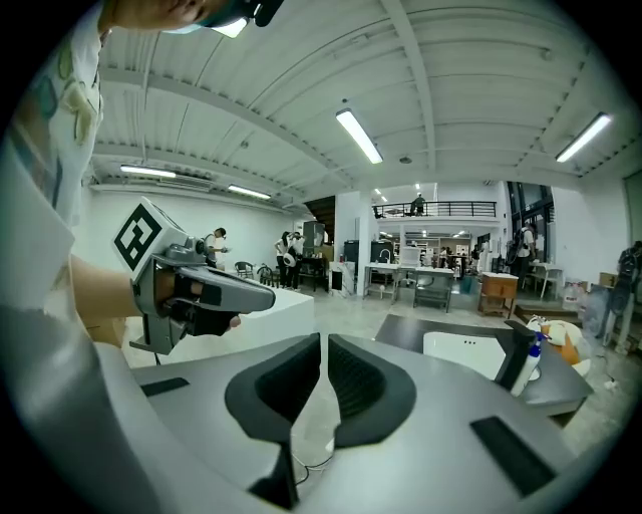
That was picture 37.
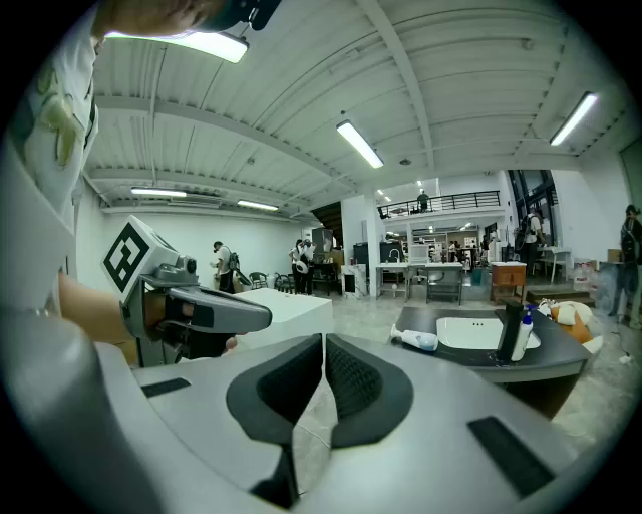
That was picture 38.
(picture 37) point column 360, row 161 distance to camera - 2.86 metres
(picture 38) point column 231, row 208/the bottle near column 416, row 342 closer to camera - The bottle near column 416, row 342
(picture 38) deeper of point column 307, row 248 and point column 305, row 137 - Point column 307, row 248
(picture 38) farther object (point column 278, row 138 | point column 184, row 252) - Point column 184, row 252
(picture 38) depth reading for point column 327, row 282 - 4.49 metres
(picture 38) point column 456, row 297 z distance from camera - 2.68 metres
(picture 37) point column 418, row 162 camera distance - 2.59 metres
